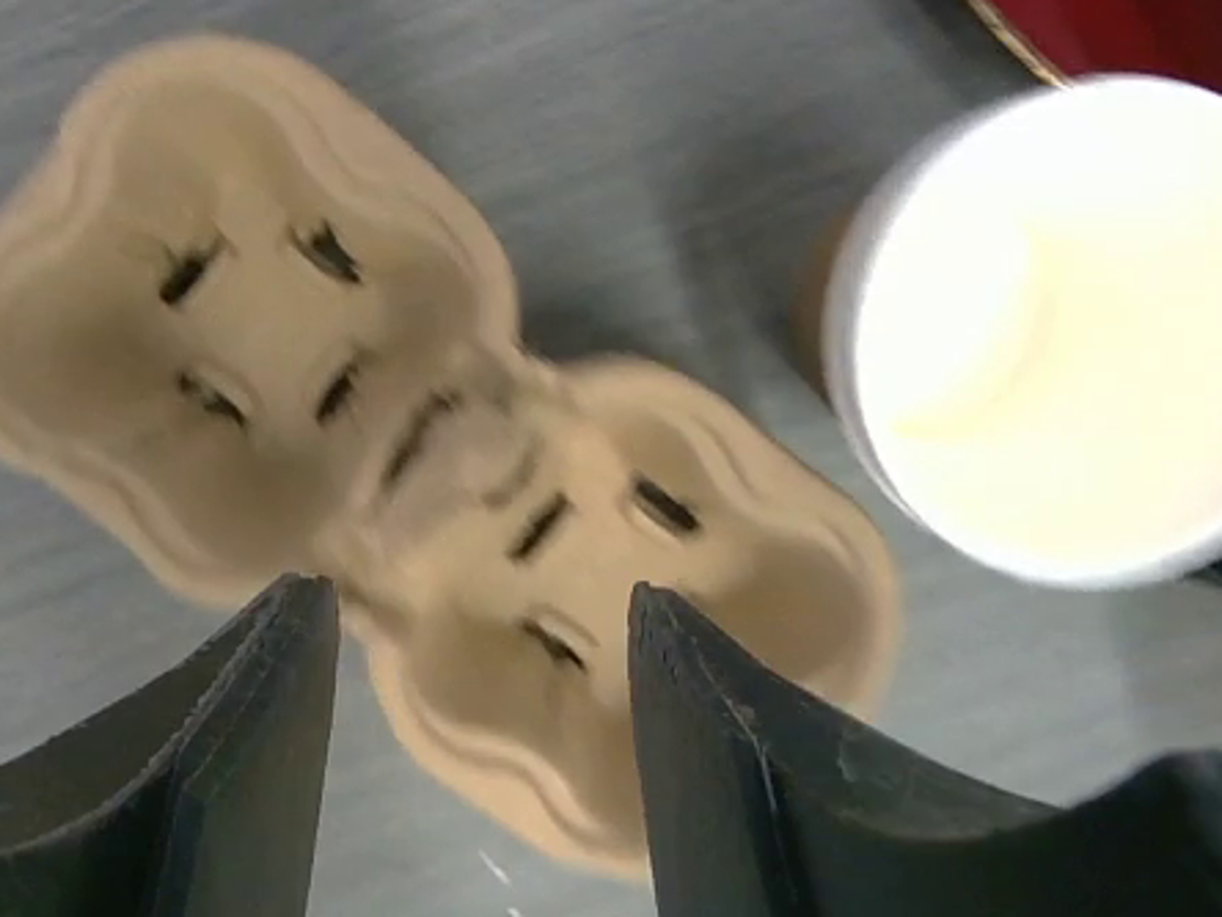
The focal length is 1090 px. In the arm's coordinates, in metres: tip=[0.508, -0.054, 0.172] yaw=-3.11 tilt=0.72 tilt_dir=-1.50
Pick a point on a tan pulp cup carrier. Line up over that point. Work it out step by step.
Tan pulp cup carrier: at (235, 320)
Spot straight below the gripper: (494, 490)
Gap right in the image ≈ -0.064 m
Gap up in the image ≈ 0.035 m
Image right, in the arm's axes = (cos(yaw), sin(yaw)) = (cos(-3.11), sin(-3.11)) = (-1.000, -0.032)
Image up, in the arm's axes = (-sin(yaw), cos(yaw)) = (0.032, -1.000)
Move = gap right × image right + gap up × image up = -0.064 × (-1.000, -0.032) + 0.035 × (0.032, -1.000) = (0.065, -0.033) m
New position = tip + move = (0.508, -0.054) + (0.065, -0.033) = (0.573, -0.087) m
Distance to move = √(0.065² + (-0.033)²) = 0.073 m
Lined up before the move (within 0.02 m)? 0.073 ≥ 0.02, so no
